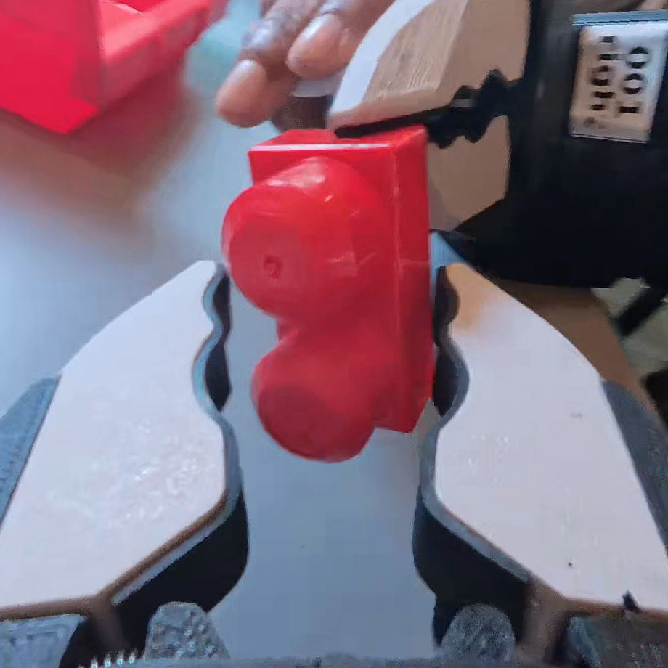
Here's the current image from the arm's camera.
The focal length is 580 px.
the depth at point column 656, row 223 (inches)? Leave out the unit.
15.0

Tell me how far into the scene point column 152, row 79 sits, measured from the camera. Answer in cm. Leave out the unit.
37.5

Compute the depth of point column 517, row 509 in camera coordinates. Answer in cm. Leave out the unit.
7.3

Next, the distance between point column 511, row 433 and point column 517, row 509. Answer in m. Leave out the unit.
0.013

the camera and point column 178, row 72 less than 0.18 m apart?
Nope

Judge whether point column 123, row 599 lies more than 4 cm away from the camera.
Yep

